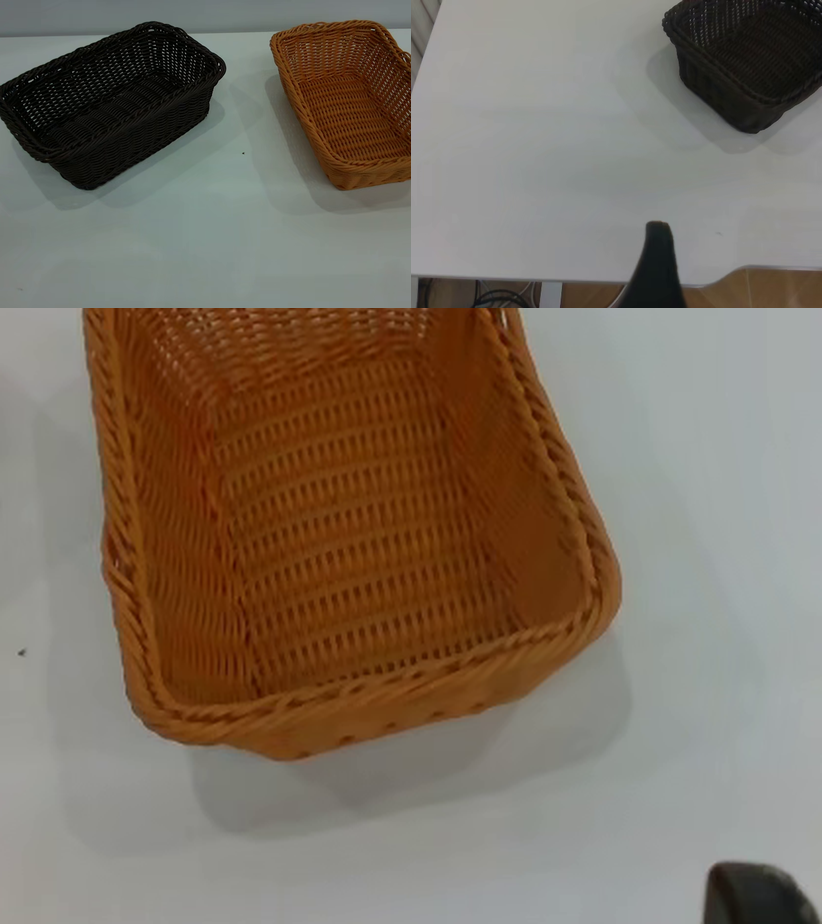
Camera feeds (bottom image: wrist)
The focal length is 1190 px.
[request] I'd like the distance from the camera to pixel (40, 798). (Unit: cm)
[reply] 52.6 cm.
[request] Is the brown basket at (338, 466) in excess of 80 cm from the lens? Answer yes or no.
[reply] No.
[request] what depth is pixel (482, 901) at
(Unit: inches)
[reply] 19.0 in.
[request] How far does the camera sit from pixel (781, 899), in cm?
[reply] 11.3 cm.
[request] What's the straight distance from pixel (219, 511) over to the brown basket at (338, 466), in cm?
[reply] 6.4 cm.
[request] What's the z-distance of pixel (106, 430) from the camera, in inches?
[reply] 20.5 in.
